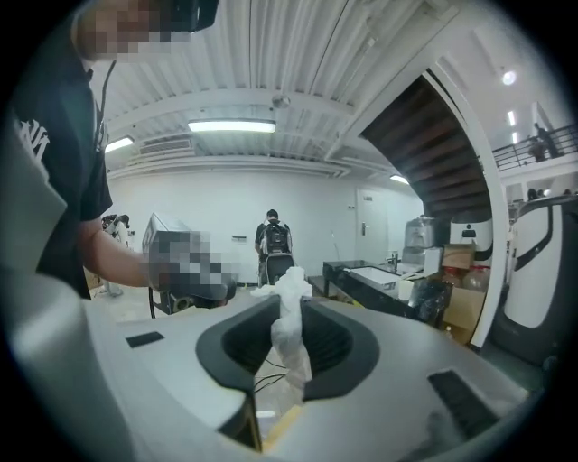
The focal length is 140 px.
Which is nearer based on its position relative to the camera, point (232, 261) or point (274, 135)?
point (274, 135)

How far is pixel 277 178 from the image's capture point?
2.841 meters

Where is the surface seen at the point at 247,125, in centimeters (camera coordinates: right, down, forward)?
(-54.1, -130.9, 144.5)

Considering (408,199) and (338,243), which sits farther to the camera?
(408,199)

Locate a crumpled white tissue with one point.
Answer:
(291, 348)

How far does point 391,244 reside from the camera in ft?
10.621

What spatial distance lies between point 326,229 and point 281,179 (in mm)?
1486

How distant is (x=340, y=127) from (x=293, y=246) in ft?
7.762

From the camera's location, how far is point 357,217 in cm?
310.8

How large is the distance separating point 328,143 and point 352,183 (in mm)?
1319

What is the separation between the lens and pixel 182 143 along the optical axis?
5.755 ft

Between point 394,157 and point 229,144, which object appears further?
point 229,144

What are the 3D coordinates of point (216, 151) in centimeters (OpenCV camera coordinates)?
(-153.5, -163.2, 242.5)

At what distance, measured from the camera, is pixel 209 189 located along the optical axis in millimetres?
2611

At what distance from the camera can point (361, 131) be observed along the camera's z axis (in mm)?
1572

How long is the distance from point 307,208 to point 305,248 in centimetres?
85.7

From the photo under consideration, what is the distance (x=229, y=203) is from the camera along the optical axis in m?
2.666

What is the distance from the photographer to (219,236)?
102.48 inches
